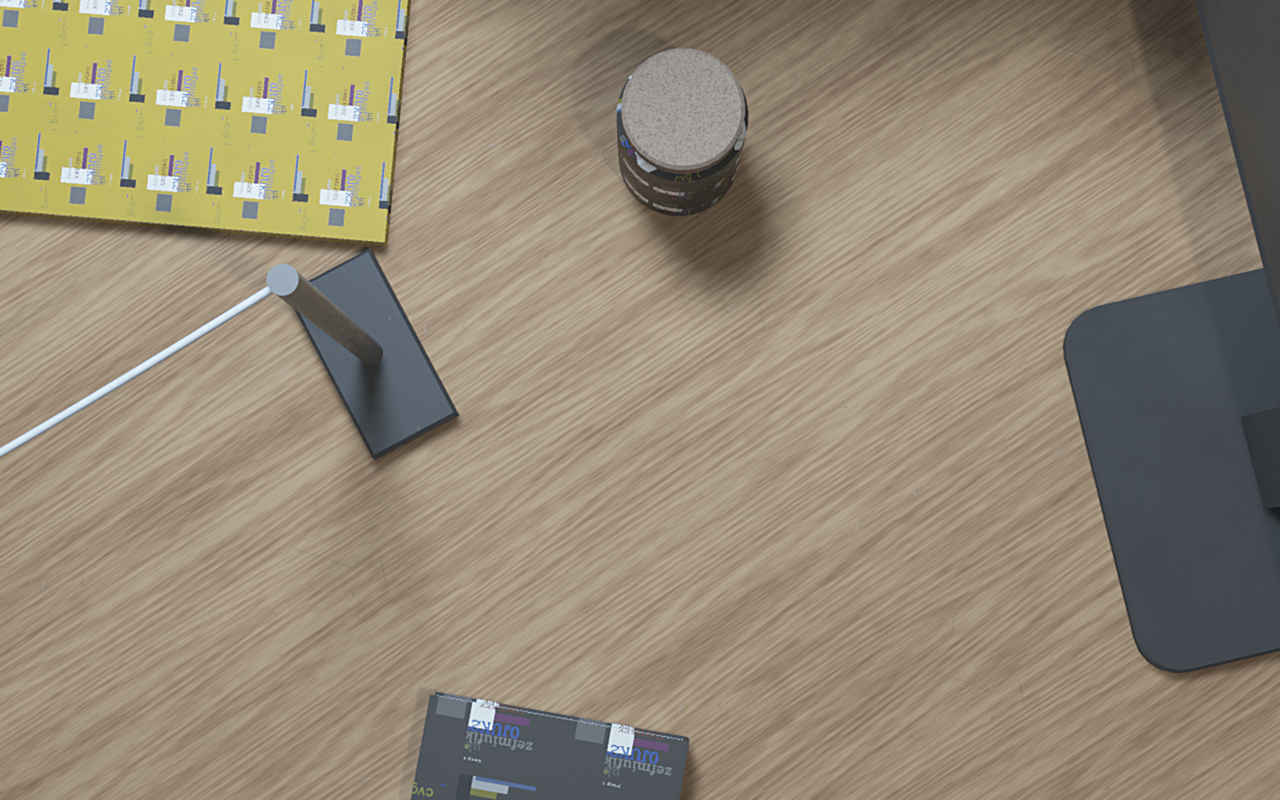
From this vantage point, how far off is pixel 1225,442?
about 1.24 meters
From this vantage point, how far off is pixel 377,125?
about 1.25 meters
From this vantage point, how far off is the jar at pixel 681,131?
about 1.13 meters
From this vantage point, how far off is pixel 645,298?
about 1.26 meters
